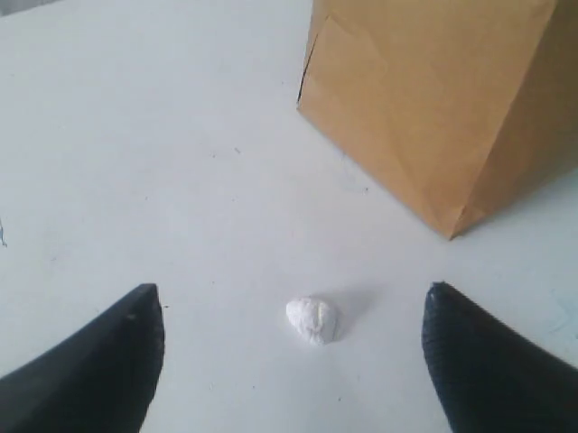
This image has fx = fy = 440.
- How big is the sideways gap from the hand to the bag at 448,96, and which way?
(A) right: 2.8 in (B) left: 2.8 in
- A
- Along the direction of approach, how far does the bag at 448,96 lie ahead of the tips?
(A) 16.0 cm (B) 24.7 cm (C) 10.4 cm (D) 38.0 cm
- C
